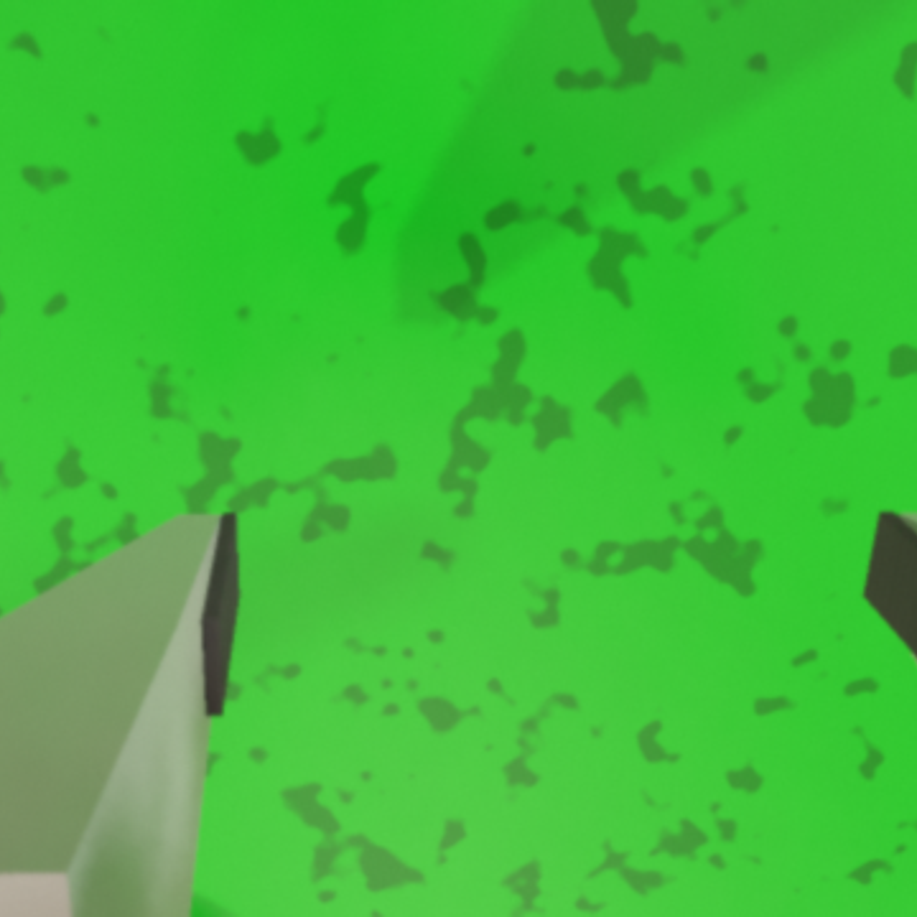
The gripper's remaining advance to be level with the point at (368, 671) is 26mm.
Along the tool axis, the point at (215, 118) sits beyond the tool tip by 23mm.
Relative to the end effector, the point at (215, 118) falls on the left.
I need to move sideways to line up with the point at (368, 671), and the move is 17mm to the left.
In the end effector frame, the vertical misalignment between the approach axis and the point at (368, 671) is 30mm down.
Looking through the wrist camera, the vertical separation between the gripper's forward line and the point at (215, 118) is 38mm up.
